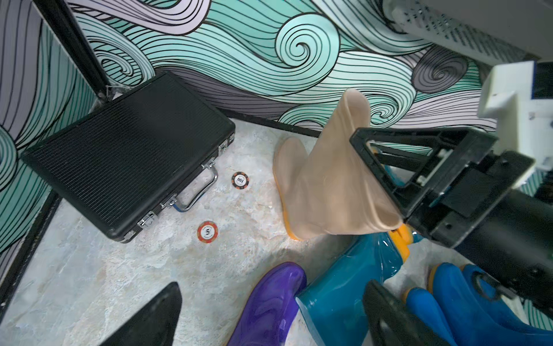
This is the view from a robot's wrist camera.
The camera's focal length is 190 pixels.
**Question:** The red chip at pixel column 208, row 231 is the target. Which way does the black case at pixel column 118, row 162 have to move in the image to reach it, right or left?
1: right
2: left
**Answer:** 1

**Question:** Looking at the picture, are the fingertips to the right or to the left of the beige boot?
1: right
2: left
**Answer:** 2

**Question:** Hey, can you tell me whether the red chip is closer to the camera or farther from it than the beige boot?
1: farther
2: closer
**Answer:** 1

**Question:** In the image, should the black case at pixel column 118, row 162 move up or down to reach the red chip?
1: down
2: up
**Answer:** 1

